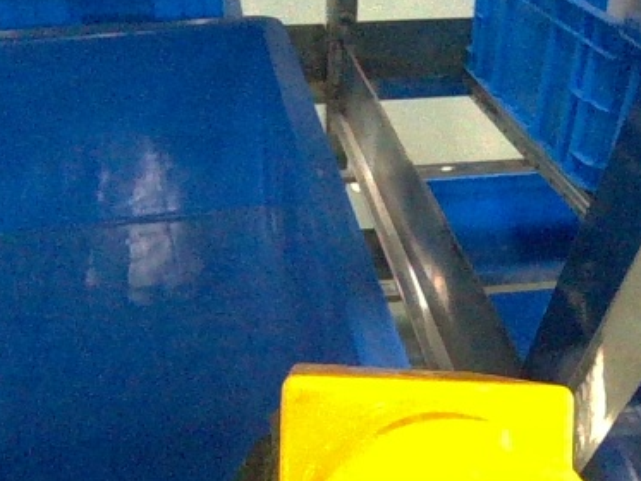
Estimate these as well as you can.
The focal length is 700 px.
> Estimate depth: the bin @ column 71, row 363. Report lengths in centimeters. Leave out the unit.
48.9
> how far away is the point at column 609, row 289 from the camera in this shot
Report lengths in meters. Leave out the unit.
0.267
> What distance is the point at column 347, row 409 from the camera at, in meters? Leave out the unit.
0.072
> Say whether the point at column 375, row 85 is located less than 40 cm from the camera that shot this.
No
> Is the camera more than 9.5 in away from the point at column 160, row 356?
Yes
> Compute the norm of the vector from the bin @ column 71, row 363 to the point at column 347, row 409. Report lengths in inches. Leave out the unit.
18.1
